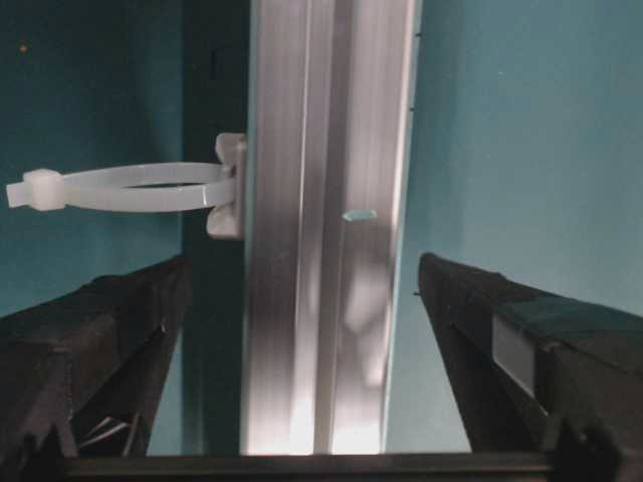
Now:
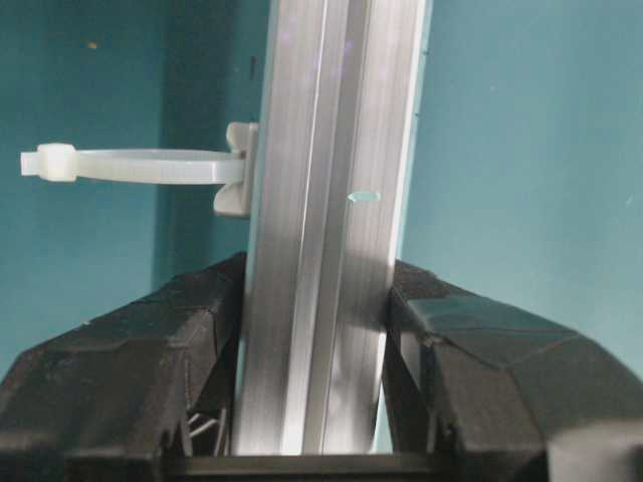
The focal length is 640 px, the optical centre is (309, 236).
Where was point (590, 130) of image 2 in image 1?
[634, 103]
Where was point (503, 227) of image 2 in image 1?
[538, 220]
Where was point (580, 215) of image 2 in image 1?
[625, 201]
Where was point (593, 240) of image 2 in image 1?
[641, 228]
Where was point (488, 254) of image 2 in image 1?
[523, 251]
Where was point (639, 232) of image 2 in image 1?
out of view
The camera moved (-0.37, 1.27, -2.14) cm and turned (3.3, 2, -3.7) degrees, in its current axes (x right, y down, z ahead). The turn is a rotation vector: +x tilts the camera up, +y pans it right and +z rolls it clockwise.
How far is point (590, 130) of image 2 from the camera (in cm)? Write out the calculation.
In image 1: (634, 103)
Lens distortion: small
With the camera's turn undone = (634, 103) rotated by (-3.3, -2, 3.7) degrees = (610, 163)
Parallax in y = 163 - 130 = 33 px
Pixels from centre = 163 - 236 = -73 px
Depth = (focal length * move down - pixels from centre * move ahead) / parallax = (640 * 1.27 - (-73) * (-2.14)) / 33 = (812.8 - 156.22) / 33 = 656.58 / 33 = 19.9 cm
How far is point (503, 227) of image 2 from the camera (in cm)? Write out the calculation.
In image 1: (538, 220)
Lens distortion: small
With the camera's turn undone = (538, 220) rotated by (-3.3, -2, 3.7) degrees = (513, 271)
Parallax in y = 271 - 227 = 44 px
Pixels from centre = 271 - 236 = 35 px
Depth = (focal length * move down - pixels from centre * move ahead) / parallax = (640 * 1.27 - 35 * (-2.14)) / 44 = (812.8 - (-74.9)) / 44 = 887.7 / 44 = 20.2 cm
